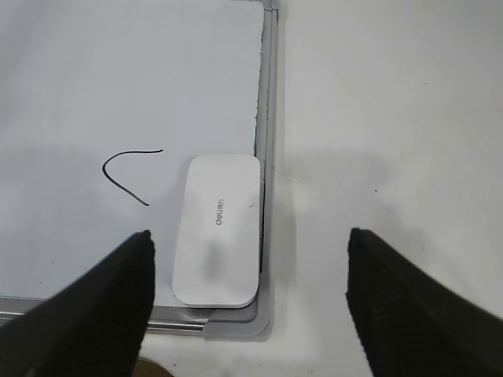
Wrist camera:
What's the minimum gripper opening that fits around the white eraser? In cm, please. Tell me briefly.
5.8 cm
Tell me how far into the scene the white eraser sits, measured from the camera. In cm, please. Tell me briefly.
Somewhere near 27.7 cm.
